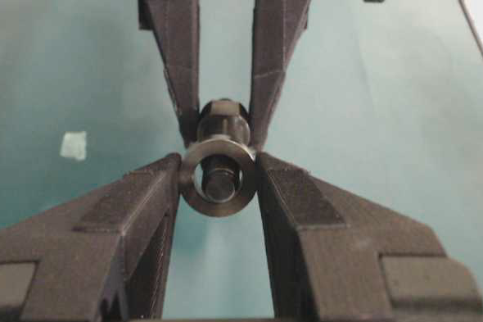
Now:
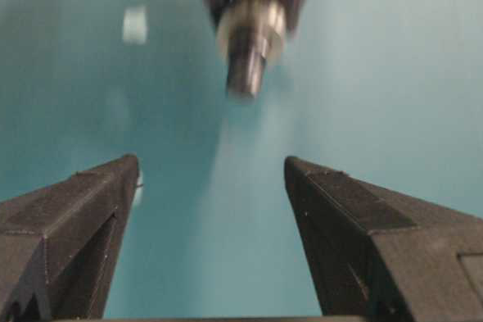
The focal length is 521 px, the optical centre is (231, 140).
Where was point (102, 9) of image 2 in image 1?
[42, 112]
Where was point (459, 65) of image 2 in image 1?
[402, 206]
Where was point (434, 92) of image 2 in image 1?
hidden
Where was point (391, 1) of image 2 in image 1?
[335, 139]
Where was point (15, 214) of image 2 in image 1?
on the gripper
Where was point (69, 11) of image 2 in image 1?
[4, 109]
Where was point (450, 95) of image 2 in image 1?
hidden
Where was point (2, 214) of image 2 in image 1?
on the gripper
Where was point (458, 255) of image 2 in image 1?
on the gripper
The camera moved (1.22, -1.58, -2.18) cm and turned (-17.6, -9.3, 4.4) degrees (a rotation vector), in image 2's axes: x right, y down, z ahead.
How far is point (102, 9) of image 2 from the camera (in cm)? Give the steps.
Same point in image 1: (42, 112)
Lens distortion: small
Without the rotation = (42, 112) rotated by (17.6, 9.3, -4.4) degrees = (117, -39)
Parallax in y = -39 - 9 = -48 px
Pixels from centre = -39 - 140 = -179 px
Depth = (focal length * move down - pixels from centre * move ahead) / parallax = (521 * (-1.58) - (-179) * (-2.18)) / (-48) = (-823.18 - 390.22) / (-48) = -1213.4 / (-48) = 25.3 cm
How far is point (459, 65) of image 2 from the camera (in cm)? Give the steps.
Same point in image 1: (402, 206)
Lens distortion: small
Without the rotation = (402, 206) rotated by (17.6, 9.3, -4.4) degrees = (504, 25)
Parallax in x = 504 - 459 = 45 px
Pixels from centre = 504 - 231 = 273 px
Depth = (focal length * move right - pixels from centre * move ahead) / parallax = (521 * 1.22 - 273 * (-2.18)) / 45 = (635.62 - (-595.14)) / 45 = 1230.76 / 45 = 27.4 cm
